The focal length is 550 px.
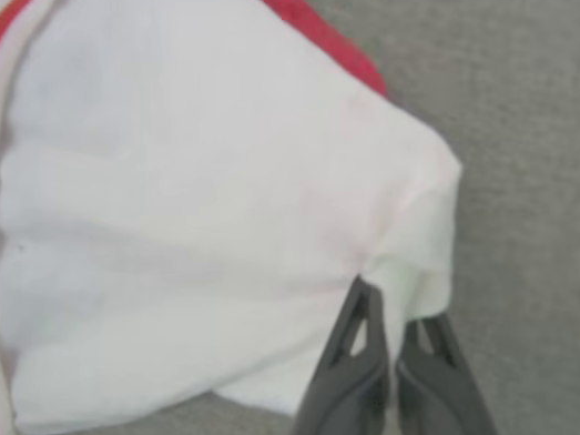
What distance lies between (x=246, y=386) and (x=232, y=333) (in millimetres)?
16

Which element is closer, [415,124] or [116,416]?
[415,124]

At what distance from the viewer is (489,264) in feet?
0.494

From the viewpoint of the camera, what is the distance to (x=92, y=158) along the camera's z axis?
0.178 metres

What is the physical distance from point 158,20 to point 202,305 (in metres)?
0.088

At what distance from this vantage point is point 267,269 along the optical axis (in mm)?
149

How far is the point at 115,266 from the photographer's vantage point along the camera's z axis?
0.544 ft

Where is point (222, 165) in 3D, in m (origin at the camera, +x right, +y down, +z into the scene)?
(-0.019, -0.015, 0.162)

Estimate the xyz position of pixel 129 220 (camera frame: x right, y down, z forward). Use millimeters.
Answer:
(-45, 1, 165)

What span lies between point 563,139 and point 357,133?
6.5 centimetres

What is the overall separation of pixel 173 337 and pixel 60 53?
9.6 cm

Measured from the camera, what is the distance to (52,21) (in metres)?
0.186

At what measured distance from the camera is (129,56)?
179 mm

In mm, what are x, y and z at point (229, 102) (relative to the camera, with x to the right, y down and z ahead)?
(-17, -33, 165)

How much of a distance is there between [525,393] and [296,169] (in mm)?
90

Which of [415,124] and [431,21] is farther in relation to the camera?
[431,21]

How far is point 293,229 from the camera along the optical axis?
0.484 ft

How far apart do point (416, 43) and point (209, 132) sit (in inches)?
2.75

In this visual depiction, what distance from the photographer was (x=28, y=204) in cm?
17.7

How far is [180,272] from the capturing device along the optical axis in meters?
0.159

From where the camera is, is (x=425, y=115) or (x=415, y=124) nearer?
(x=415, y=124)
